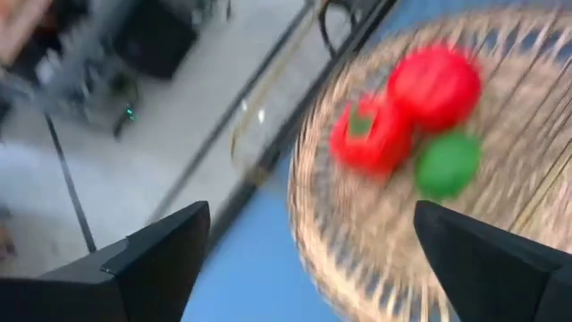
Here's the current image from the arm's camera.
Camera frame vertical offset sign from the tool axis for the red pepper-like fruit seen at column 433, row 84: Up.
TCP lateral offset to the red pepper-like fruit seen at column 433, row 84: Right by 11.5 cm.
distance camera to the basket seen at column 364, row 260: 29.6 cm.
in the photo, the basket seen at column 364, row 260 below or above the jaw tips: Below.
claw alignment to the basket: Right by 6.7 cm, then down by 13.9 cm.
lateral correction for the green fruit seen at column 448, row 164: Right.
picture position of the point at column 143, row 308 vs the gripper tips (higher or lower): Lower.
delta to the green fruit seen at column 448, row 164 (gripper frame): Right by 12.4 cm, then down by 2.7 cm, then forward by 13.1 cm.
